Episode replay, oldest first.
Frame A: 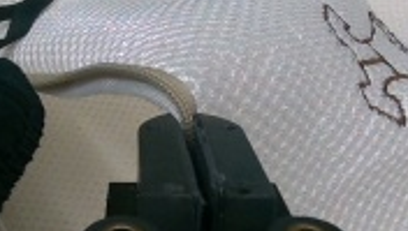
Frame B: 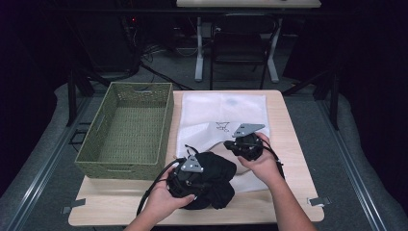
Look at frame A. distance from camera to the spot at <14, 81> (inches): 5.4
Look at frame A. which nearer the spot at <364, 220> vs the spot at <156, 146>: spot at <156, 146>
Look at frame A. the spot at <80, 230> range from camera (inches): 8.2
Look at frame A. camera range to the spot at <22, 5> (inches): 10.3
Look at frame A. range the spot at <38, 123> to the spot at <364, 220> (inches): 5.7
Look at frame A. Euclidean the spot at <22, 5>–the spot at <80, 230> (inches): 5.0
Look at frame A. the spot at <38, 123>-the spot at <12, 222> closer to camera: spot at <38, 123>
